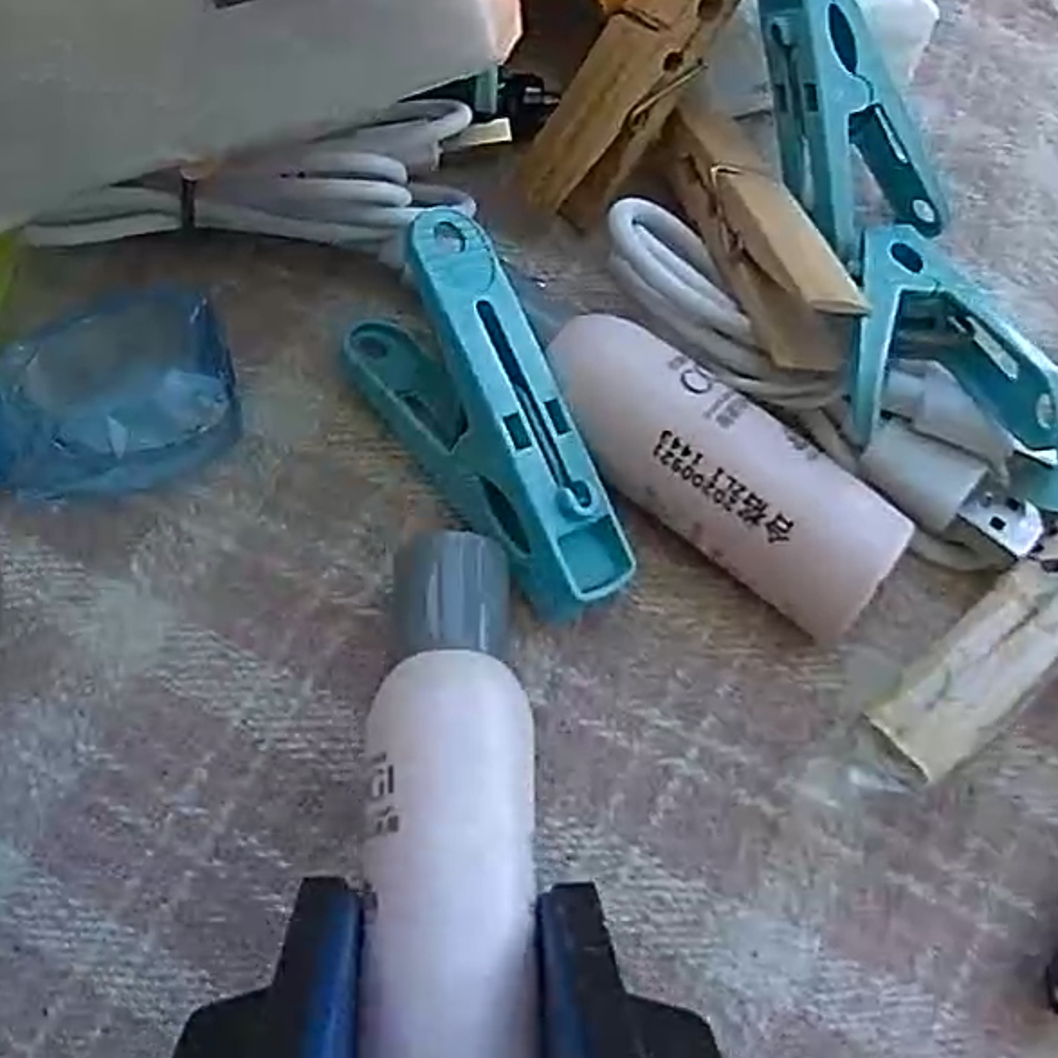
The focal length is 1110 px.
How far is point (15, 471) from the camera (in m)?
0.147
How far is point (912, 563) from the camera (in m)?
0.150
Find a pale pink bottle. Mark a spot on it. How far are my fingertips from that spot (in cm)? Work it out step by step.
Where the fingertips would meet: pixel (457, 927), depth ≈ 12.9 cm
Pale pink bottle: pixel (449, 848), depth ≈ 11.6 cm
Ahead = object depth - fingertip depth = 11.6 - 12.9 = -1.3 cm
Right of the fingertips ≈ -0.1 cm
Down from the fingertips ≈ -1.3 cm
Straight-line distance = √(ahead² + right² + down²) = √((-1.3)² + (-0.1)² + (-1.3)²) = 1.8 cm
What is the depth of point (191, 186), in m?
0.155
